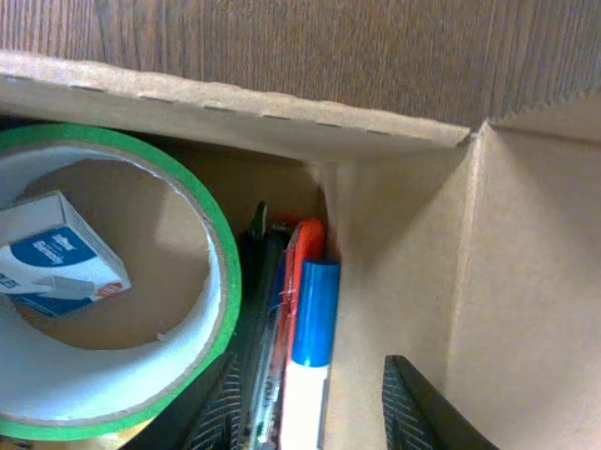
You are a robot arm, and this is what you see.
**Question:** Determine if the end effector, advanced 7 centimetres along its pointing direction, would still be short of the blue marker. Yes or no?
**Answer:** no

**Question:** Tell me the along-axis distance from the gripper's tips to the green tape roll. Tell me briefly.
**Answer:** 3.1 centimetres from the fingertips.

**Question:** If I want the fingers aimed exactly at the green tape roll, how do I shift them without going forward? Reply in plain English.
**Answer:** 7.3 centimetres to the left and 4.9 centimetres up, then it's aligned.

